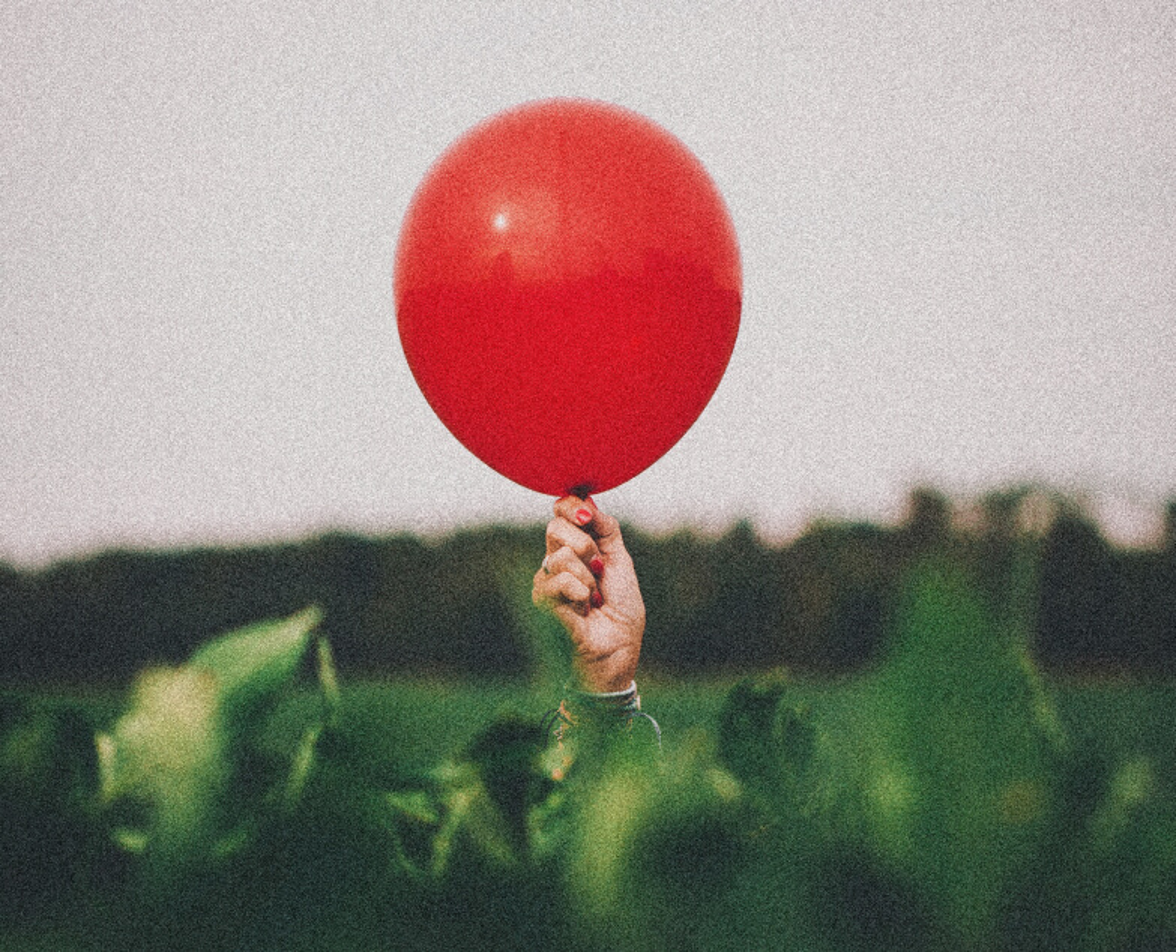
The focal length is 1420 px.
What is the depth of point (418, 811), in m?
0.549
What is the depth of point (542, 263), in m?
1.000
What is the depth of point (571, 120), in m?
0.995
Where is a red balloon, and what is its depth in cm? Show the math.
Location: (566, 292)
Opposite edges: (563, 99), (569, 490)
Span in pixels = √((569 − 563)² + (490 − 99)²) = 391 px
Real span ≈ 28.0 cm
Distance from the camera = focal length × real span / span in pixels = 1420 × 28.0 / 391 = 101.7 cm
